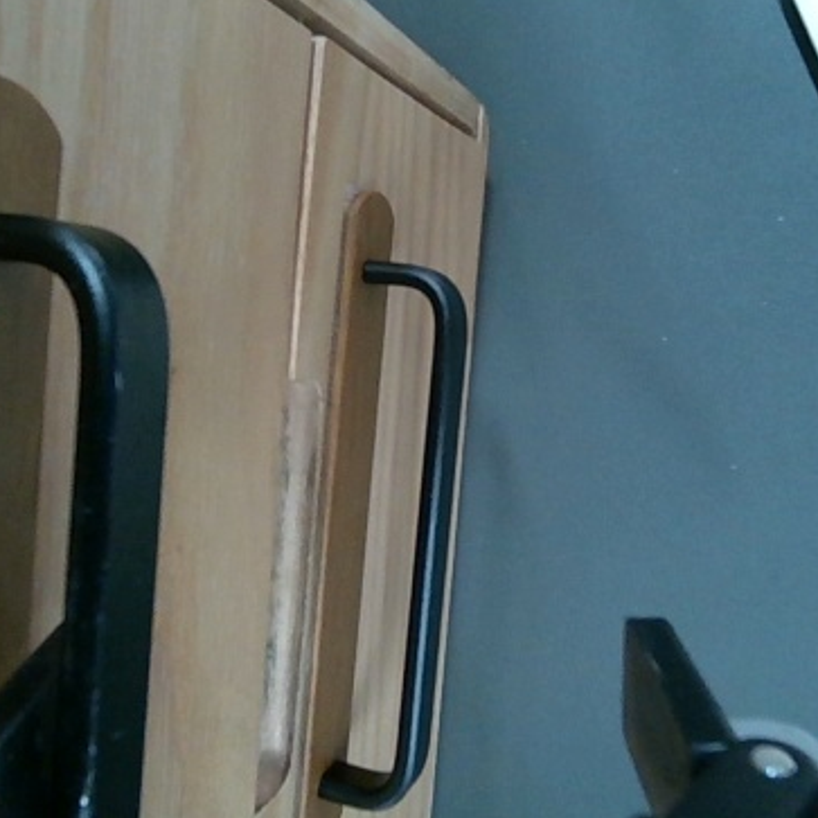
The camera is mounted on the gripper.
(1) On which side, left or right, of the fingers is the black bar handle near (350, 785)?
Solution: Left
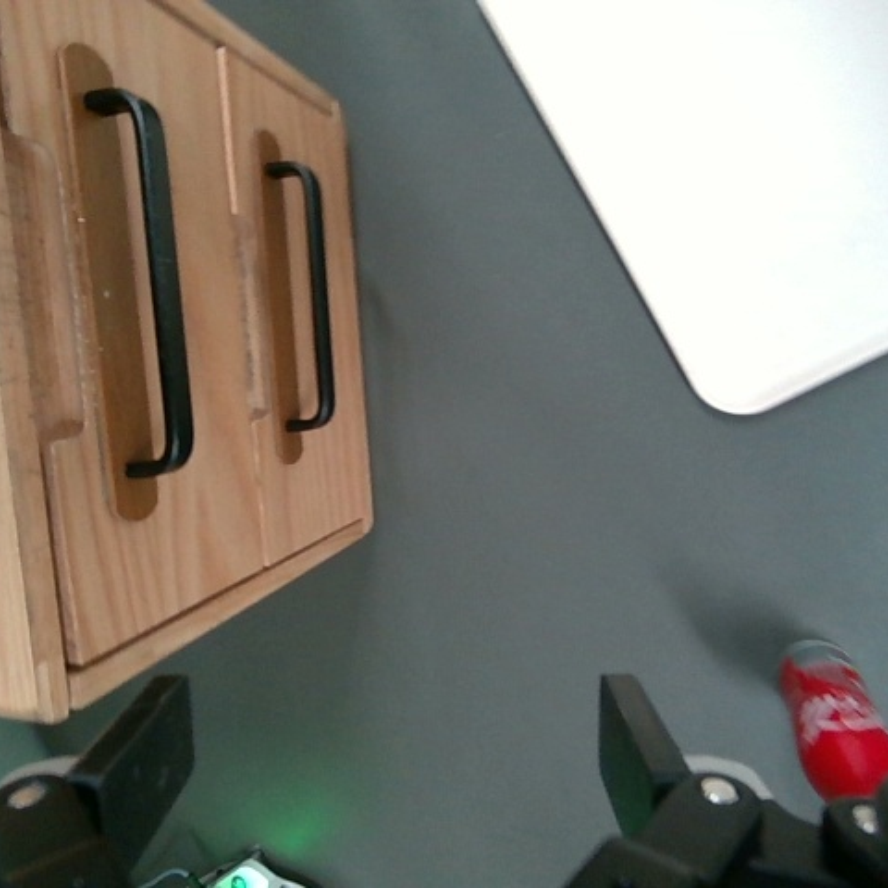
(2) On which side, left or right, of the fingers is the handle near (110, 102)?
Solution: Left
